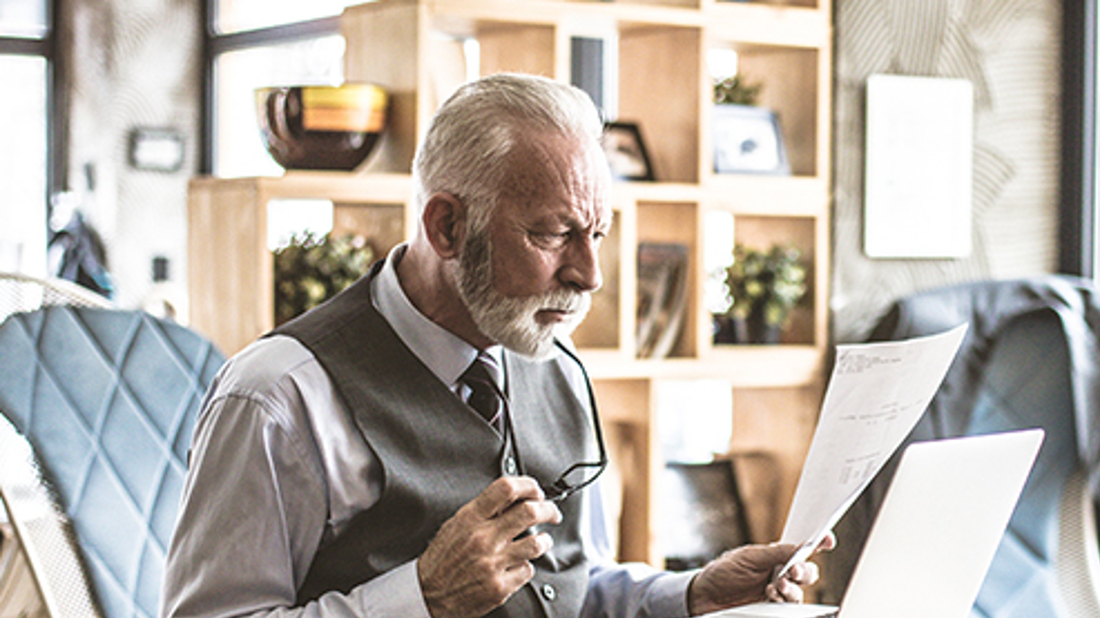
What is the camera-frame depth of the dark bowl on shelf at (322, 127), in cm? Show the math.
Edge pixels: (257, 123), (386, 123)
Real size across the line of sight ≈ 23.2 cm
Size in pixels = 386 - 257 = 129 px
Focal length ≈ 1590 px
Depth = focal length · real size / size in pixels = 1590 · 23.2 / 129 = 286.0 cm
